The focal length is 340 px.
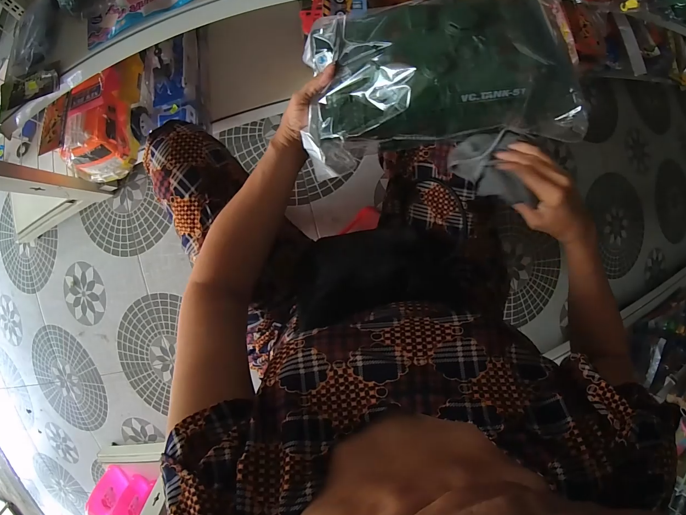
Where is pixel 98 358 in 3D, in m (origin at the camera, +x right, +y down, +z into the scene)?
(-0.737, 0.302, 0.778)

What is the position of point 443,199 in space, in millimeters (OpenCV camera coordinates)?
(128, -74, 416)

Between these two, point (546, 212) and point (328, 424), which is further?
point (546, 212)

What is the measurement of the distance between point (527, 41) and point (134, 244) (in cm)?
93.1

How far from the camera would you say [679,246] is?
91.2cm

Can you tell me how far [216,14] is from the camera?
596 mm

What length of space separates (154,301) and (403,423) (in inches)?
31.40

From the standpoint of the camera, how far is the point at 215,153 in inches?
15.87

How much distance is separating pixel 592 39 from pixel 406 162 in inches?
24.33

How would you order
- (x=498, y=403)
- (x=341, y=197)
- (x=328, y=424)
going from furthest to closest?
(x=341, y=197), (x=328, y=424), (x=498, y=403)

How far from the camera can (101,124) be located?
1.526 ft

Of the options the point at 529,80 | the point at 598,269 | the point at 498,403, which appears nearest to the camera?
the point at 498,403

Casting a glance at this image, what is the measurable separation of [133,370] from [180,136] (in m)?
0.75

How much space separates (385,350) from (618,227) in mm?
1121

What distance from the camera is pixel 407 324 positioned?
0.27 metres

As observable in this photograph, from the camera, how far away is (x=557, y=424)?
6.92 inches

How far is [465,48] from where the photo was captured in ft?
0.87

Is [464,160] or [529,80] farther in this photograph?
[464,160]

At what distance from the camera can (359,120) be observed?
0.34 metres

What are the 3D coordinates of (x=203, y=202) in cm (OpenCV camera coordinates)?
(-16.9, -6.5, 38.1)

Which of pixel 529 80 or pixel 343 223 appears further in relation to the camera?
pixel 343 223

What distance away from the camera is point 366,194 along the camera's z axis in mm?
831

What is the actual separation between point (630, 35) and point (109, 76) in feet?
4.04
